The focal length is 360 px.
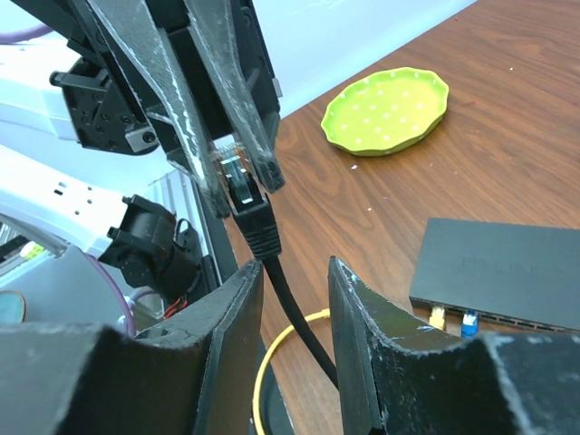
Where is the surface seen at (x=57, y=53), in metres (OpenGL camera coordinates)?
(-0.173, 0.123, -0.254)

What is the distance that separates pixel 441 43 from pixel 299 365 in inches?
23.48

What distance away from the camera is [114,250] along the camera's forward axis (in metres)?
0.392

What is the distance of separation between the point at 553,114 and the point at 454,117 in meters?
0.118

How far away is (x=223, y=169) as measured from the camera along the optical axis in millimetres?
109

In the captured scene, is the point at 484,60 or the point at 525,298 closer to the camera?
the point at 525,298

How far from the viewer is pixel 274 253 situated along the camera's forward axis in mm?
130

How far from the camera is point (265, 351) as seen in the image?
40.7cm

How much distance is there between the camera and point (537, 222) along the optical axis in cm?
37.1

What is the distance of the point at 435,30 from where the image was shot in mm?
664

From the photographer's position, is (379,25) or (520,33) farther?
(379,25)

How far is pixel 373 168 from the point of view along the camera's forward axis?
512 millimetres

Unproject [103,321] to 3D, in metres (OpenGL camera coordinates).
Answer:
(-0.293, -0.149, -0.535)

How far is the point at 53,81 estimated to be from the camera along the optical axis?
0.242 meters

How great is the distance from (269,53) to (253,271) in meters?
0.596

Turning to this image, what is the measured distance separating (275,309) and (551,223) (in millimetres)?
316

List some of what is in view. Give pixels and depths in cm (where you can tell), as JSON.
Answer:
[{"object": "dark grey switch", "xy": [513, 267], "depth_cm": 32.9}, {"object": "blue plug", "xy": [469, 321], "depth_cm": 32.3}, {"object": "black cable", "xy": [294, 312]}, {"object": "yellow plug", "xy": [438, 315], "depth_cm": 34.0}]

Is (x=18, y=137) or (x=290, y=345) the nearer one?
(x=290, y=345)
